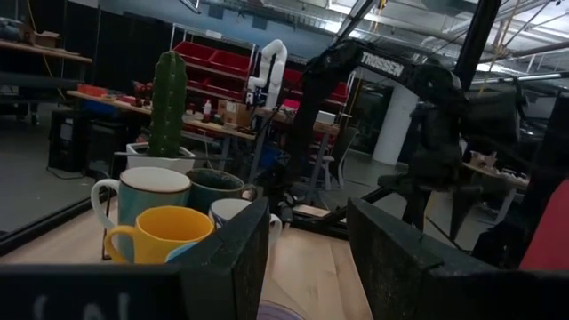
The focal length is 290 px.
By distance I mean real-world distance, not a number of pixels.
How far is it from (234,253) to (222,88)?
12.907 ft

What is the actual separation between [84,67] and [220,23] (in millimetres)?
2299

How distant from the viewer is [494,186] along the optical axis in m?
0.408

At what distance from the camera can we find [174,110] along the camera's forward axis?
63.5 centimetres

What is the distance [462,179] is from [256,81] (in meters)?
2.611

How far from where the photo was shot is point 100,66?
14.172 ft

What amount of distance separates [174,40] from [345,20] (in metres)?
2.917

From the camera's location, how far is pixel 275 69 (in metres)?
2.700

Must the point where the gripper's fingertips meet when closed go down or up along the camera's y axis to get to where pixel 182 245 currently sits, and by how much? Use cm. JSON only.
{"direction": "down", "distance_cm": 7.0}

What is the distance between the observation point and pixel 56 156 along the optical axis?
2.879m

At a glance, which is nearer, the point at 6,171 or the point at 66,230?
the point at 66,230

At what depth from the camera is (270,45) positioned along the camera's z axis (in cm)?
264.2

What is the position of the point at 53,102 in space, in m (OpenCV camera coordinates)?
(-3.037, -0.786, 3.713)

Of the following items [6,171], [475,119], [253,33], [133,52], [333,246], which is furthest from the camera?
[253,33]

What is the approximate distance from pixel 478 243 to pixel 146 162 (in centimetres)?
84.6

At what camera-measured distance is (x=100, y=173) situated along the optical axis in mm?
2859

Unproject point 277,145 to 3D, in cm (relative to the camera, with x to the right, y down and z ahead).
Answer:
(-9.3, -18.8, 308.8)

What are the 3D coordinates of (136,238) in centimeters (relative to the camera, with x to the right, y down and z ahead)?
(-17.3, 8.7, 33.0)

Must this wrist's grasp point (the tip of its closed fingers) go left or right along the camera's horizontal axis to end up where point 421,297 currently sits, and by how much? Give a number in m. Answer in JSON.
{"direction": "right", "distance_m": 0.018}

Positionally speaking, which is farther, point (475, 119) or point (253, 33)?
point (253, 33)

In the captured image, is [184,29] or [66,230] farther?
[184,29]

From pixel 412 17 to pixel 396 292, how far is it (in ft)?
17.331

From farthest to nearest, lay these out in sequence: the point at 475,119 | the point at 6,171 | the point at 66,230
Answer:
the point at 6,171, the point at 66,230, the point at 475,119

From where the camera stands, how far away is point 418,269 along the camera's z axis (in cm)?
6.0

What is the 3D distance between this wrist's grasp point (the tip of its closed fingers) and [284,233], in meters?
0.632

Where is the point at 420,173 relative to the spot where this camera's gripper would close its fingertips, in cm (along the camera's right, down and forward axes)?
(19.9, -0.2, 33.7)

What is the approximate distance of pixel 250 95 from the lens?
9.669 feet
